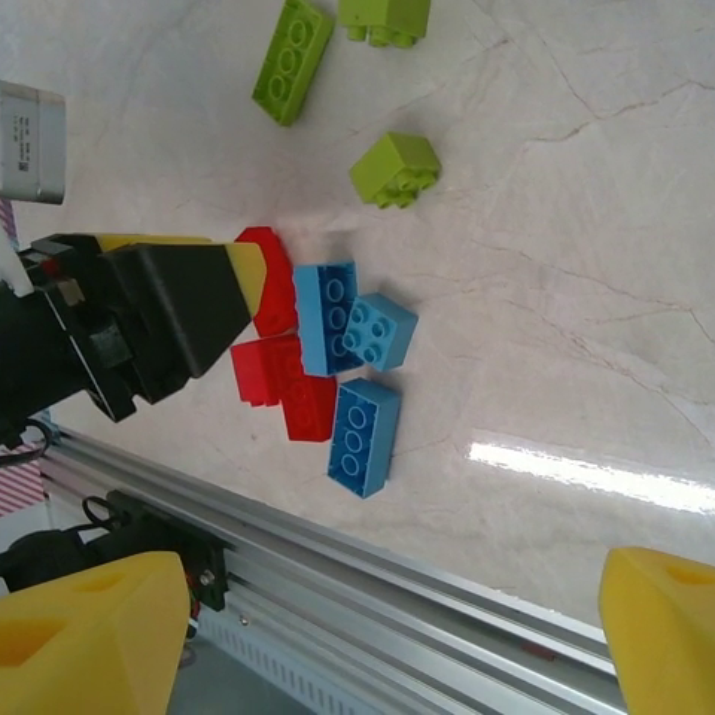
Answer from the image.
How far left/right must the TCP travel to sit in line with the metal rail at pixel (416, 639)? (Unit: cm) -> 2.0 cm to the right
Relative to the gripper's current aim, how far over and up or down is the green lego at pixel (304, 29)? (Unit: cm) -> 4.5 cm to the left, then 9.4 cm up
Which way should I jog the tool to line it up with the red lego at pixel (274, 319), left or right? -> Left
Tell me whether the metal rail at pixel (416, 639) is above or below the gripper axis in the wrist view, and how far. (Unit: cm) -> 25.8 cm down
what depth is the metal rail at pixel (416, 639) at
(Unit: cm) -> 37.9 cm
Along the direction of approach, how far does the red lego at pixel (274, 319) lie ahead of the tips? (Unit: cm) -> 27.4 cm
Ignoring left-right and up-down, how far ahead of the fingers along the approach axis is the green lego at pixel (304, 29)? (Unit: cm) -> 29.6 cm
